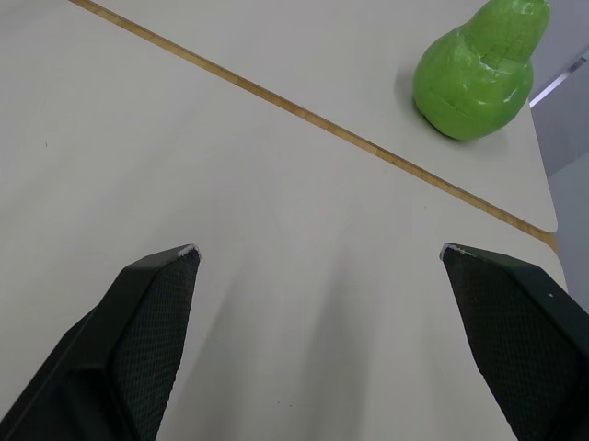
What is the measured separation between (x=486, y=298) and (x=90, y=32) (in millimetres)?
235

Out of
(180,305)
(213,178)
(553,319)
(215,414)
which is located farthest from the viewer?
(213,178)

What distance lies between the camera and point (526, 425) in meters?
0.066

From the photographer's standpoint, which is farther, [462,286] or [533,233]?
[533,233]

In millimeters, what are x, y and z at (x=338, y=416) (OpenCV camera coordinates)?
(16, 75, 139)

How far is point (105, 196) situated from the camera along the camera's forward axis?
0.502 feet

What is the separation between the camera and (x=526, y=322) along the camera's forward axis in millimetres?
67

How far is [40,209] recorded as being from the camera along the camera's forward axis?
5.58 inches

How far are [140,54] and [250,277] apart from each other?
0.486 feet

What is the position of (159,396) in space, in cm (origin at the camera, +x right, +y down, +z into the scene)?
(-2.7, 3.5, 7.1)

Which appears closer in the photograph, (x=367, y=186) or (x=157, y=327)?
(x=157, y=327)

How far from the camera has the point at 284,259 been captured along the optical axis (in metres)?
0.165

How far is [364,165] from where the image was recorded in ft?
0.720

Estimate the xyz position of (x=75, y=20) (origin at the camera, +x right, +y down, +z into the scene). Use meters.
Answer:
(-0.125, -0.115, 0.202)

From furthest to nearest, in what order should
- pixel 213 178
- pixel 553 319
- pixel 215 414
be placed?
pixel 213 178 → pixel 215 414 → pixel 553 319

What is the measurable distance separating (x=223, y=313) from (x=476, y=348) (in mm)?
93

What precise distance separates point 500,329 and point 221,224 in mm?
119

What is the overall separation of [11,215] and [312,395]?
13.5cm

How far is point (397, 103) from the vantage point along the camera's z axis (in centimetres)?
26.6

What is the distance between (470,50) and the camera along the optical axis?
0.703 feet

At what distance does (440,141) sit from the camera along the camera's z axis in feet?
0.843

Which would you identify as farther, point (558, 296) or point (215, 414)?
point (215, 414)

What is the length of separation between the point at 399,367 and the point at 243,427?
0.071 metres
